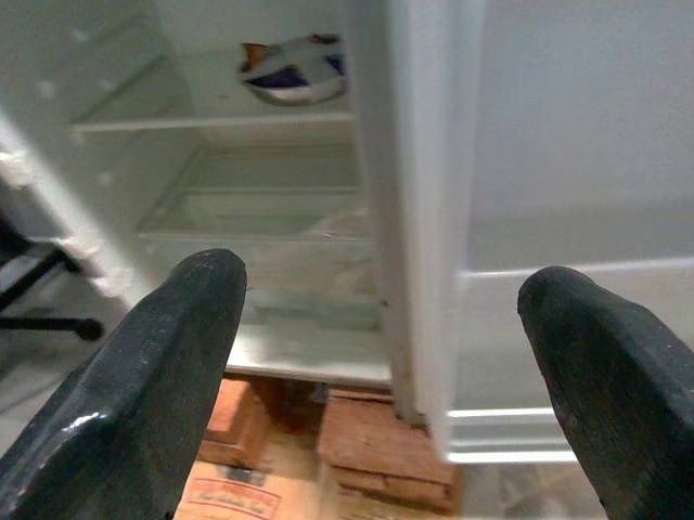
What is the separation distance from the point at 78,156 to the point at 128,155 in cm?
8.4

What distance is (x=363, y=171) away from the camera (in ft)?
1.172

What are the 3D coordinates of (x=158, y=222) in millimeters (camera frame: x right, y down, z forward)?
(-303, -49, 694)

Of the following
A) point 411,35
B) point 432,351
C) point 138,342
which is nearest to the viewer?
point 138,342

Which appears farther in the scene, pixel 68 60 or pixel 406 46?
pixel 68 60

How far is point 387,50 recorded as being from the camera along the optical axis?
0.268 metres

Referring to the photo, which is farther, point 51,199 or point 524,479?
point 524,479

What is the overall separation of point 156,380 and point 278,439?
89.1cm

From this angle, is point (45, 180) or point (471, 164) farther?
point (45, 180)

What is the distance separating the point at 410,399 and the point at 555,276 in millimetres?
552

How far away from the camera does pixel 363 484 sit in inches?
28.78

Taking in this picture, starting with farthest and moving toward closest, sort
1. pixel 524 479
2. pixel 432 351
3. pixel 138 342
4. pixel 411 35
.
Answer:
pixel 524 479 > pixel 432 351 > pixel 411 35 > pixel 138 342

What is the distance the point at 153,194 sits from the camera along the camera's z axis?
69.3 centimetres

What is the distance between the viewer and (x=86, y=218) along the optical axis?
57.1 centimetres

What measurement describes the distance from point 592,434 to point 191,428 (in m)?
0.069

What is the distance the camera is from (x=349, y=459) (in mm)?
665

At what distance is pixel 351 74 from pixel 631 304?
27.1cm

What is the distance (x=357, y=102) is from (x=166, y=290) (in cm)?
27.0

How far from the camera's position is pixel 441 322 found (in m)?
0.438

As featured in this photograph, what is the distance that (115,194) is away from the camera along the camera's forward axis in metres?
0.615

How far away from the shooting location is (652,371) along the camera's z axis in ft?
0.198

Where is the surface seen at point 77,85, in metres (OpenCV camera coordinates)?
(-0.344, -0.213, 0.548)

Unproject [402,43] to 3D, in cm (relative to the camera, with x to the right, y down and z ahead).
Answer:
(3.3, -12.6, 26.1)
